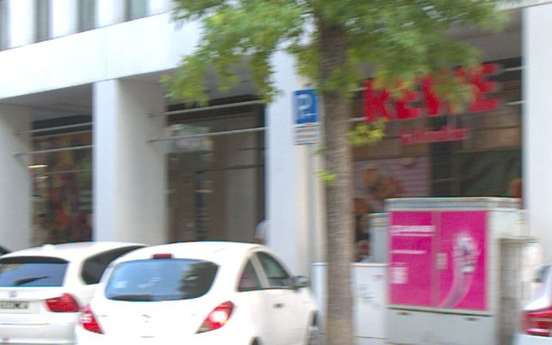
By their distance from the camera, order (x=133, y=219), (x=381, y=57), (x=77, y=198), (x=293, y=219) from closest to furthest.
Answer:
(x=381, y=57) < (x=293, y=219) < (x=133, y=219) < (x=77, y=198)

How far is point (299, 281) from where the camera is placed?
11.6 m

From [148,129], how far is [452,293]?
7333mm

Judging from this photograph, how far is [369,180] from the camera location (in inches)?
716

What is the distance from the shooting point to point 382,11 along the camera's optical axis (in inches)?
337

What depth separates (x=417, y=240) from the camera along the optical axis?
39.4 ft

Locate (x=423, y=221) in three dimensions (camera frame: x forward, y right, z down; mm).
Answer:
(11996, 1655, 525)

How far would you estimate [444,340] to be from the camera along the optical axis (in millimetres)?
11727

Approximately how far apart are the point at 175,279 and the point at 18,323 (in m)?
3.08

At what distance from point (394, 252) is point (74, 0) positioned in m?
8.53

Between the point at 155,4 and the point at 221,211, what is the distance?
8357 mm

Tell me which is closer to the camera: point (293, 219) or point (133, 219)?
point (293, 219)

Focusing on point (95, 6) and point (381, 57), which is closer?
point (381, 57)

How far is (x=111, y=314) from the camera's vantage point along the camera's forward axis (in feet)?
31.8

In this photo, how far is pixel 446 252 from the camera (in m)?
11.8

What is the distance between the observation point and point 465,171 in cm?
1683

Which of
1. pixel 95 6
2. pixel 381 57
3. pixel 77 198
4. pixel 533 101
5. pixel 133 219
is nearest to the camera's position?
pixel 381 57

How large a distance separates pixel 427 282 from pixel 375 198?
6.20 meters

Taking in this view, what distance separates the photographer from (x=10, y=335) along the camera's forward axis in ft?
40.4

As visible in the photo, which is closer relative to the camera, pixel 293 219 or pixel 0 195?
pixel 293 219

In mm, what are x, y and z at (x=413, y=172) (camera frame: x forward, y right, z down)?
(17567, 2238, 6)

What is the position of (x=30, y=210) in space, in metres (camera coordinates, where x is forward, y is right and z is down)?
(20.49, -4.78, 0.70)

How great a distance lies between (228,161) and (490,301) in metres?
13.4
